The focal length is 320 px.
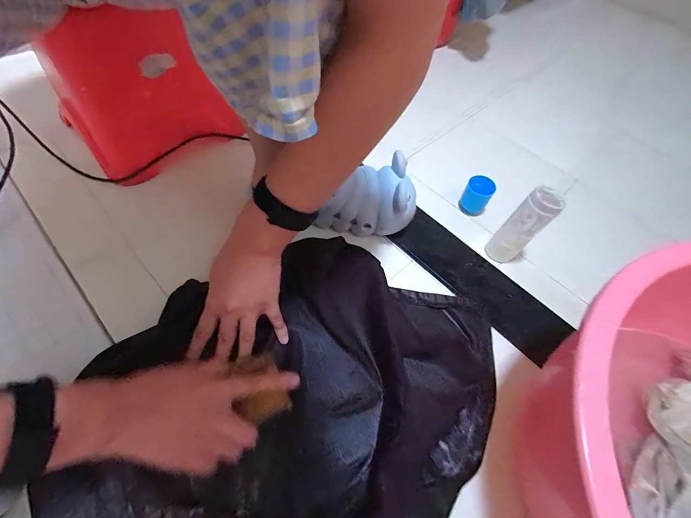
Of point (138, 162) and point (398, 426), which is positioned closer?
point (398, 426)

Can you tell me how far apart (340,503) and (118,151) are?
1.899ft

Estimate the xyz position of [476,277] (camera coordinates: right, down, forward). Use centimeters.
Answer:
(19.6, 2.8, 47.4)

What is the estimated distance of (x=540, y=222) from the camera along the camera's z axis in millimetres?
495

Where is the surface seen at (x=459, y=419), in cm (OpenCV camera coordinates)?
(13.5, 18.9, 37.3)

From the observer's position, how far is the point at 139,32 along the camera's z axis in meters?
0.434

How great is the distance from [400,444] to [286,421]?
130 mm

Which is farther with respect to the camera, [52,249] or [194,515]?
[52,249]

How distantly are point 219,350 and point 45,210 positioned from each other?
379 mm

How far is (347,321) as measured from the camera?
0.421 metres

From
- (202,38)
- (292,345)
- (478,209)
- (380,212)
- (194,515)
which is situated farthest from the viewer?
(478,209)

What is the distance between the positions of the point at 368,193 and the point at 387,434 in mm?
304

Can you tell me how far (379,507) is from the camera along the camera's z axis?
1.067 ft

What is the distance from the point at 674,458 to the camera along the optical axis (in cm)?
31.4

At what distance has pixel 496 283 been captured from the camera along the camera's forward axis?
18.56 inches

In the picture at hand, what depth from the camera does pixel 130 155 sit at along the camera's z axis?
1.664 feet

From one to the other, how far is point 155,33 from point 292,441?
56.0cm

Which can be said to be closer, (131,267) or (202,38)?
(202,38)

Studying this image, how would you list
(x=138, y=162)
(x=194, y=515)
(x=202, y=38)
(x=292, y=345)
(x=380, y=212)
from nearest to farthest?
(x=202, y=38)
(x=194, y=515)
(x=292, y=345)
(x=380, y=212)
(x=138, y=162)

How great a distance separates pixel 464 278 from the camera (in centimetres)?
47.3

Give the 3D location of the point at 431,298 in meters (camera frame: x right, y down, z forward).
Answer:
(0.123, 0.056, 0.452)

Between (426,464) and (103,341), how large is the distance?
0.410 meters

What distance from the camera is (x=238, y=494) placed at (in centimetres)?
32.0
